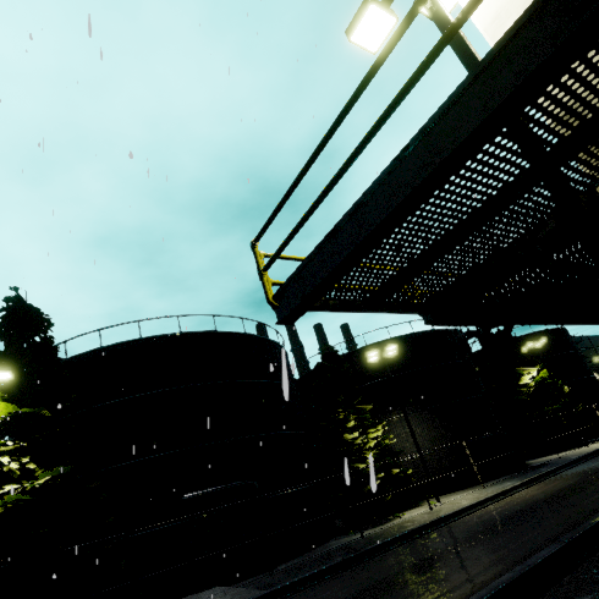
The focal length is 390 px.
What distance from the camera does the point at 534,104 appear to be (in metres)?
3.49

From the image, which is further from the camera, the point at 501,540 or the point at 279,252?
the point at 501,540

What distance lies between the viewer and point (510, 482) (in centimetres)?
2470

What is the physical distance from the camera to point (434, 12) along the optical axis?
6339 mm

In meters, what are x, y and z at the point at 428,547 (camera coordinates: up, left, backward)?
(-8.90, -4.57, -13.50)

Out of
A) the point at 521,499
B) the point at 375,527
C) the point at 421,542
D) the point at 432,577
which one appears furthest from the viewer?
the point at 375,527

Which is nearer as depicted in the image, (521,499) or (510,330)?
(521,499)

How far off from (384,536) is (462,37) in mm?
19440

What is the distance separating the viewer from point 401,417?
2989 cm

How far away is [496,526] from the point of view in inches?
546

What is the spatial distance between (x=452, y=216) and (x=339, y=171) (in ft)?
5.05

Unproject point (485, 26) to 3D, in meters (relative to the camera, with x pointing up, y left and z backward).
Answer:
(3.84, -2.62, -6.09)

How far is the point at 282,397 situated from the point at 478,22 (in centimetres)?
2028

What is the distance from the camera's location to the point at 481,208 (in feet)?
15.2

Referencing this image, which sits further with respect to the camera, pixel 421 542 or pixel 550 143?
pixel 421 542

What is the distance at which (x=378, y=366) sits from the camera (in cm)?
3182

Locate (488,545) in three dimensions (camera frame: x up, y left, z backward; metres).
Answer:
(-7.56, -5.72, -11.61)

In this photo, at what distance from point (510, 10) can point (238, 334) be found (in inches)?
765

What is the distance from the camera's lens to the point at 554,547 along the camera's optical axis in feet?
29.2

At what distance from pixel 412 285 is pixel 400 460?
1039 inches

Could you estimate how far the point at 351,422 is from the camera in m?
25.6

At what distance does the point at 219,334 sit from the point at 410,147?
19.8m

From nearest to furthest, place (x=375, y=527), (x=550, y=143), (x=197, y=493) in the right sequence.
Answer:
(x=550, y=143), (x=197, y=493), (x=375, y=527)
